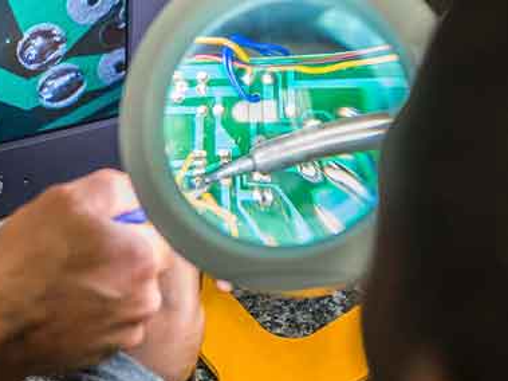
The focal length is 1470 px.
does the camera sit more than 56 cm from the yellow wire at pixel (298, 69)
no

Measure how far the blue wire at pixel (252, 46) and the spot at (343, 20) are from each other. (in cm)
The distance is about 3.1 cm.

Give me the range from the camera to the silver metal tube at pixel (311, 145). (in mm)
I'd say 389 mm.

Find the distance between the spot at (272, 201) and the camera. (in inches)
That's 16.0 in.

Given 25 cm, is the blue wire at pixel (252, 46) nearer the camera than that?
no

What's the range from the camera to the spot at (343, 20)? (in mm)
About 390 mm from the camera.

